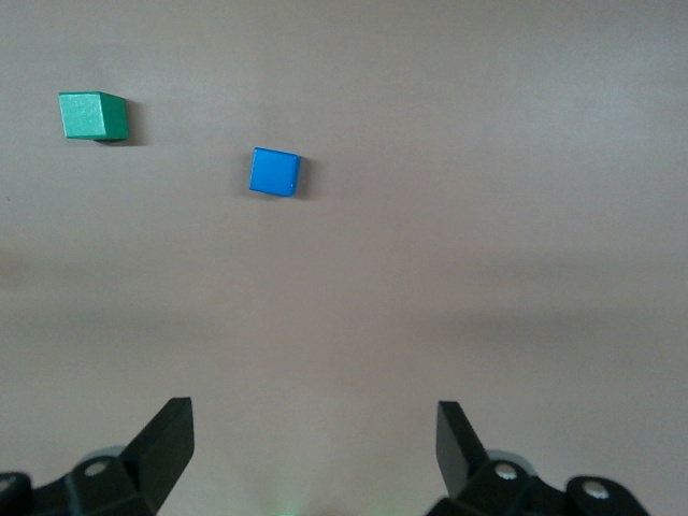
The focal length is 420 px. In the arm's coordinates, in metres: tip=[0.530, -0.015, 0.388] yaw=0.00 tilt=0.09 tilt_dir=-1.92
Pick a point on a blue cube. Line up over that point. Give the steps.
Blue cube: at (274, 173)
Going straight down, the gripper lands at: (344, 247)
Error right in the image ≈ -0.077 m
Error up in the image ≈ 0.094 m
Image right, in the arm's axes = (cos(yaw), sin(yaw)) = (cos(0.00), sin(0.00)) = (1.000, 0.000)
Image up, in the arm's axes = (-sin(yaw), cos(yaw)) = (0.000, 1.000)
Move = error right · image right + error up · image up = -0.077 · (1.000, 0.000) + 0.094 · (0.000, 1.000) = (-0.077, 0.094) m
Goal = tip + move = (0.530, -0.015) + (-0.077, 0.094) = (0.453, 0.079) m
Length of the move = √((-0.077)² + 0.094²) = 0.122 m
Lined up already (within 0.02 m)? 0.122 ≥ 0.02, so no
